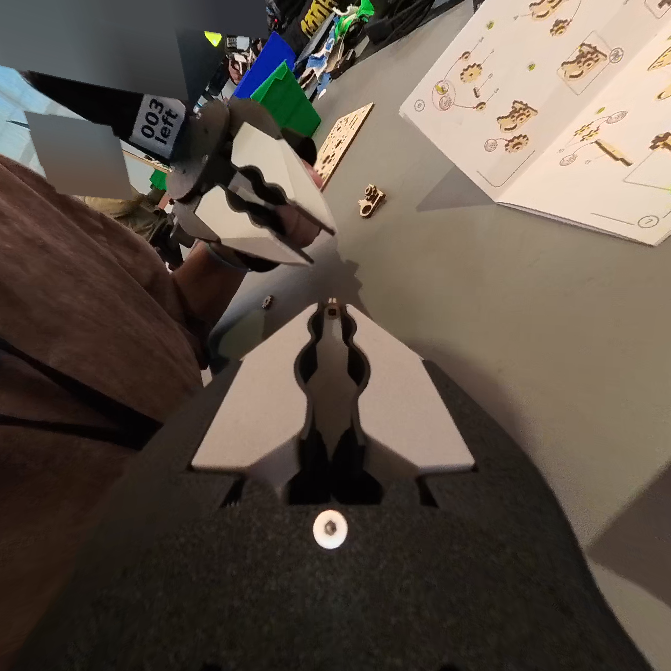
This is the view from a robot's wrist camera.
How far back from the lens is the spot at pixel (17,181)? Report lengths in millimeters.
241mm
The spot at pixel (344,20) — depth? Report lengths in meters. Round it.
0.58m
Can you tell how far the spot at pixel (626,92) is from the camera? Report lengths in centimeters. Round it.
16cm
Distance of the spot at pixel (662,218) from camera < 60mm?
No
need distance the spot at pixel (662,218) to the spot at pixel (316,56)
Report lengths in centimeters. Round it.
78cm
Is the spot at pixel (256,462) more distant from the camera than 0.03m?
Yes
